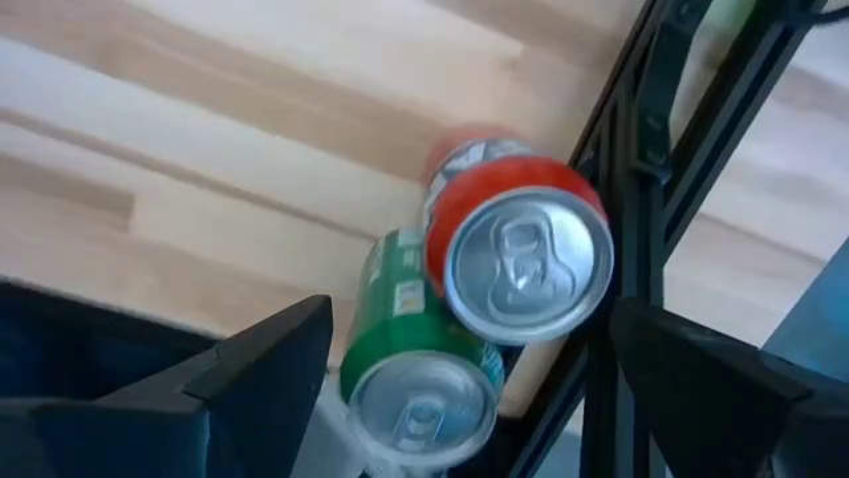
Query: If fog creeps into the image from the bottom edge, which of the black frame rail at 653,178 or the green soda can at 422,369 is swallowed first?
Result: The green soda can.
Query: If the black frame rail at 653,178 were pulled directly toward the green soda can at 422,369, would it move to the left or right in the image?
Result: Left.
Query: To crop this photo so the black frame rail at 653,178 stays in but the green soda can at 422,369 is cut off, which side should I trim from, right or left?
Result: Left.
